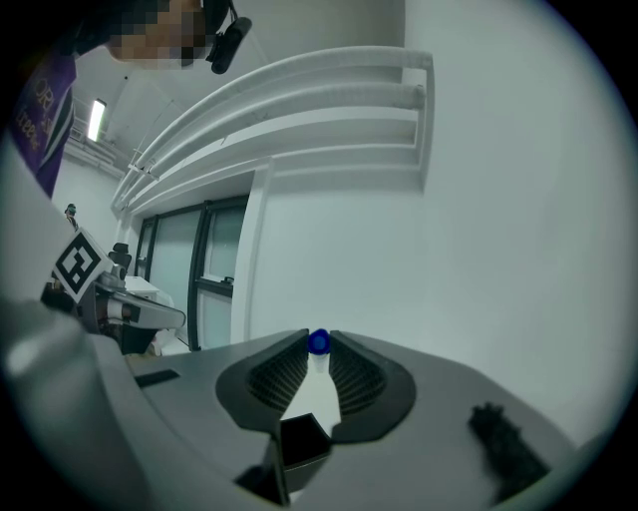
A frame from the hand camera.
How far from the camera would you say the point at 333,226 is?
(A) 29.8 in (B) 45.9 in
(A) 29.8 in
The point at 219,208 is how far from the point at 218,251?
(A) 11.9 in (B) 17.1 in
(B) 17.1 in
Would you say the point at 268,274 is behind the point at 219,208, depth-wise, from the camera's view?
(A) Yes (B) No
(B) No
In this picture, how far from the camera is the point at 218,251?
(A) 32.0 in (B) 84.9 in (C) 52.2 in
(C) 52.2 in
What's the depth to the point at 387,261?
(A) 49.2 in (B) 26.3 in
(B) 26.3 in
